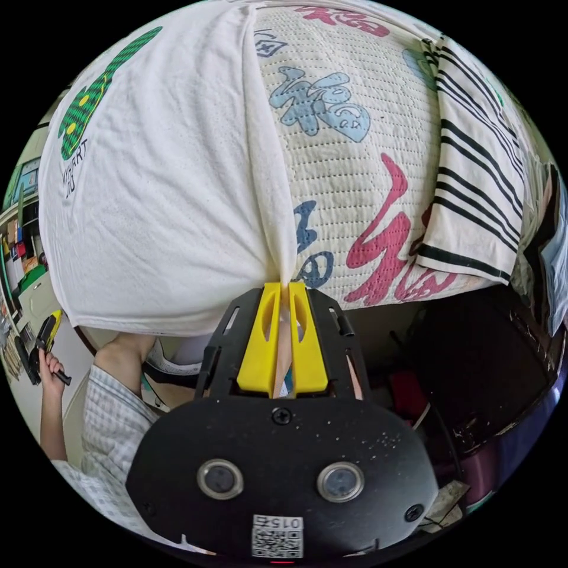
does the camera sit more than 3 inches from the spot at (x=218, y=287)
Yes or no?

Yes

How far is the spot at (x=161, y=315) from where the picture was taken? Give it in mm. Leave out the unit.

176

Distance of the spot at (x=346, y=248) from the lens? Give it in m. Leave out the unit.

0.144

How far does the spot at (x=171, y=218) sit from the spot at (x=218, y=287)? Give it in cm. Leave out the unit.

8.0

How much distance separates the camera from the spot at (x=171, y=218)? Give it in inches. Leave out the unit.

4.8

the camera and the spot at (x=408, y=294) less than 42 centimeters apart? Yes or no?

Yes

